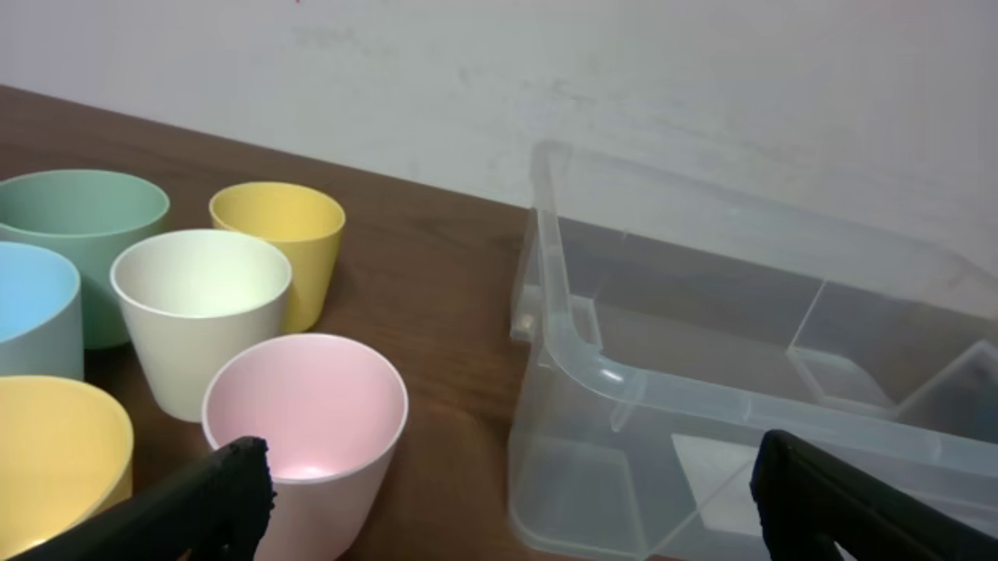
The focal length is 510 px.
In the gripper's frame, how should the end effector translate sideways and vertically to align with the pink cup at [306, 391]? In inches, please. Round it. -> 4 inches to the left, 3 inches down
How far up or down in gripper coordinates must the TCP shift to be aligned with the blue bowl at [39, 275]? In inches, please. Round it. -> 1 inch down
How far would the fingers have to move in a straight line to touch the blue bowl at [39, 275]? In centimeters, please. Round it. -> roughly 25 centimeters
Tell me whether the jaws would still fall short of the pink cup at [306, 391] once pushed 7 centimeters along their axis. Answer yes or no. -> yes
